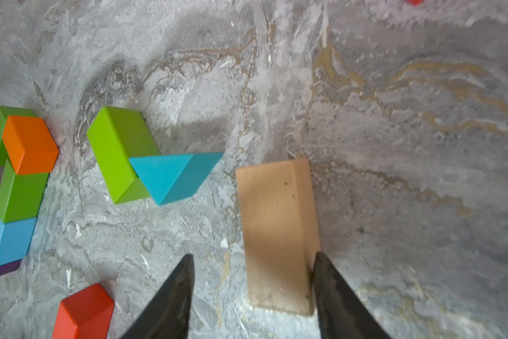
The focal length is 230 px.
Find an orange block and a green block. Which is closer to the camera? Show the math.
Orange block: at (32, 148), depth ~ 23.3 cm
Green block: at (119, 136), depth ~ 15.5 cm
Compare the depths: 15.5 < 23.3
Answer: green block
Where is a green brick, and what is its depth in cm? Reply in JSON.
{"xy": [20, 192], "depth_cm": 24.7}
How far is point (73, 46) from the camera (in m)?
0.246
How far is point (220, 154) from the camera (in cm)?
14.5
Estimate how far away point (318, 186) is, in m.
0.120
